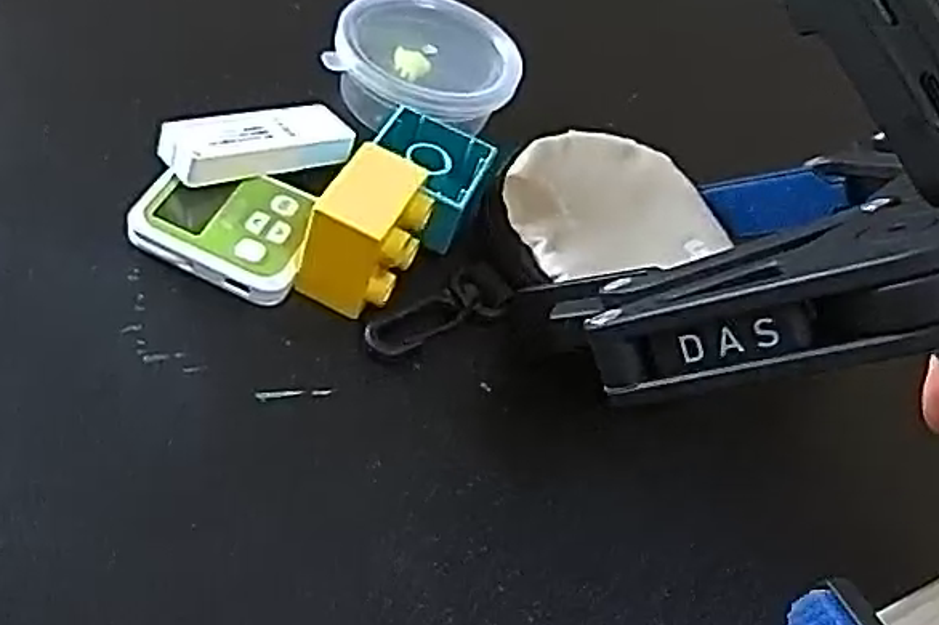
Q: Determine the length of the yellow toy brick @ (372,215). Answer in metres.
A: Tip to tip, the yellow toy brick @ (372,215) measures about 0.042 metres.
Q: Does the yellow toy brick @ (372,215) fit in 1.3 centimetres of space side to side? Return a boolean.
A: false
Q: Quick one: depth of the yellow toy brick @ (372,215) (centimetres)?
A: From the lens, the yellow toy brick @ (372,215) is about 23.8 centimetres away.
